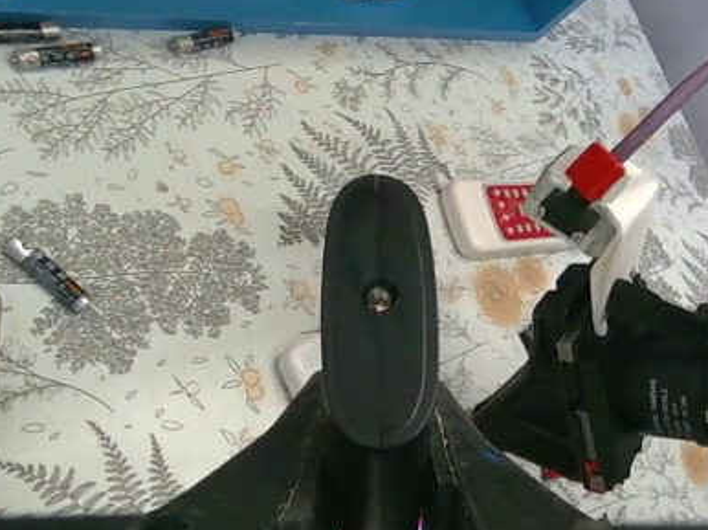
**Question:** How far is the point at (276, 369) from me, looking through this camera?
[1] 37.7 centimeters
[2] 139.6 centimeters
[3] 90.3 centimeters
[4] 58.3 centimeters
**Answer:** 1

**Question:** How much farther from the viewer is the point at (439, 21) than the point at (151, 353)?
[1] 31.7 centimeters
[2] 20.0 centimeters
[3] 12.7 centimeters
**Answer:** 2

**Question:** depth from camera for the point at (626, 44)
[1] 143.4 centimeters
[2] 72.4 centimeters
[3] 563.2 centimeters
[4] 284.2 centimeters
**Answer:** 2

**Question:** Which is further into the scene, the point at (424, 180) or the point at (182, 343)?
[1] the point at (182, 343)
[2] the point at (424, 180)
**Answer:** 2

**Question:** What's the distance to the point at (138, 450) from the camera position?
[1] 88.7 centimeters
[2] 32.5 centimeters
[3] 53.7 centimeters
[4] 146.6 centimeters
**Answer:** 2

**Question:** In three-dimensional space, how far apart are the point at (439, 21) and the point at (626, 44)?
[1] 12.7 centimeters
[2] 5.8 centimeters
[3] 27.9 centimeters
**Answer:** 3

